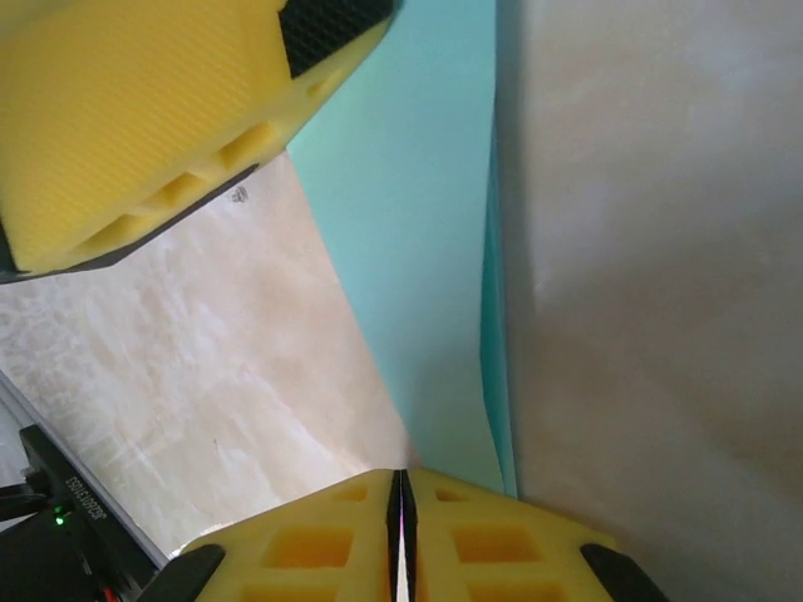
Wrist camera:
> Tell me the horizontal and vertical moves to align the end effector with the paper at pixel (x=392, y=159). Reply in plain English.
Jog 0.002 m to the left and 0.060 m up.
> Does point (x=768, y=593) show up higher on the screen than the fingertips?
No.
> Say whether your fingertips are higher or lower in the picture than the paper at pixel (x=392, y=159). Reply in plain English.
In the picture, the fingertips appear lower than the paper at pixel (x=392, y=159).
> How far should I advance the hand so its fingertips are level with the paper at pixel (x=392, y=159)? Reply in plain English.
Around 0.007 m forward.
